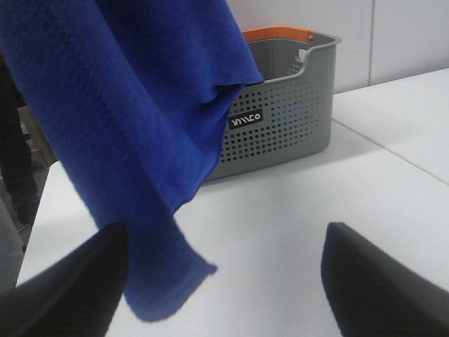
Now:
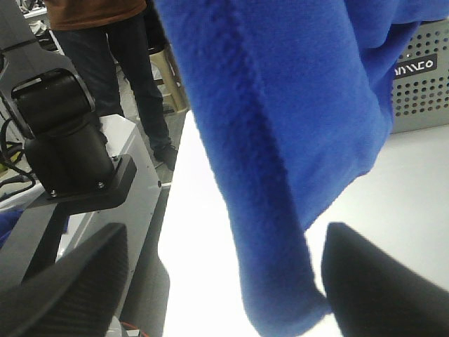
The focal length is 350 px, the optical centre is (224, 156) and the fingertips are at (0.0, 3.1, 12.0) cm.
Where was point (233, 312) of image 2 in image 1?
out of view
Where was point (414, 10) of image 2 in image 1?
[229, 76]
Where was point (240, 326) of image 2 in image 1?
out of view
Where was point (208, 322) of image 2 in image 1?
out of view
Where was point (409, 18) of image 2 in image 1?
[229, 81]
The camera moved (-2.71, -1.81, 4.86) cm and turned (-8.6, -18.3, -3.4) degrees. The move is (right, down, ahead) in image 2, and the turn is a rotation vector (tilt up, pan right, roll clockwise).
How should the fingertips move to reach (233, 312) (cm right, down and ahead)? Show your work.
Match in image 1: out of view, so can't triangulate
Depth ≈ 32.7 cm
Right of the camera ≈ 0.8 cm
Down from the camera ≈ 14.4 cm
From the fingertips = (right, down, depth) - fingertips = (0.8, 14.4, 32.7) - (0.0, 3.1, 12.0) = (0.8, 11.3, 20.7) cm
If I closed now, would that point be between the fingertips? no
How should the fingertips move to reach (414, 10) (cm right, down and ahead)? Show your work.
Match in image 1: (229, 76)
Lens distortion: small
Corrected for the turn = (229, 76) rotated by (8.6, 18.3, 3.4) degrees = (356, 15)
Parallax in x = 356 - 414 = -58 px
Pixels from centre = 356 - 224 = 132 px
Depth = (focal length × move right - pixels from centre × move ahead) / parallax = (350 × (-2.71) - 132 × 4.86) / (-58) = (-948.5 - 641.52) / (-58) = -1590.02 / (-58) = 27.4 cm
Right of the camera ≈ 14.7 cm
Down from the camera ≈ -11.3 cm
From the fingertips = (right, down, depth) - fingertips = (14.7, -11.3, 27.4) - (0.0, 3.1, 12.0) = (14.7, -14.4, 15.4) cm
If I closed now, would that point be between the fingertips? no
